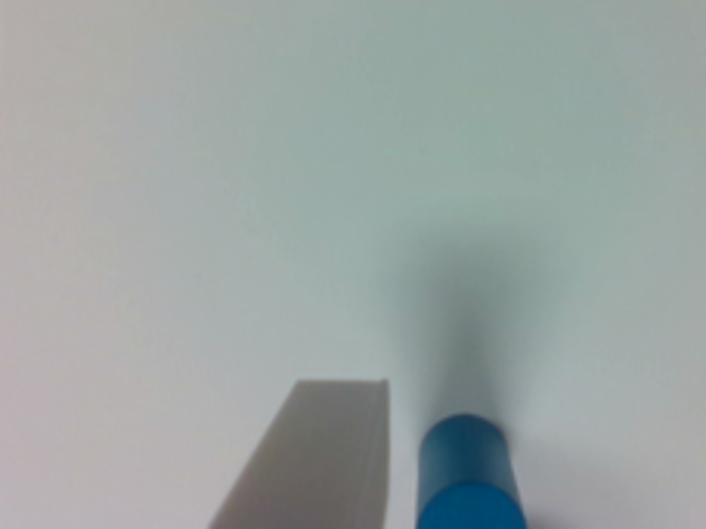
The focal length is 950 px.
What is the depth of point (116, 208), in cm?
29.8
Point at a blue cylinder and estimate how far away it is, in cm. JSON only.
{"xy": [469, 490], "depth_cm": 24.0}
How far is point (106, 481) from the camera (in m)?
0.299
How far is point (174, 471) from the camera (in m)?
0.299
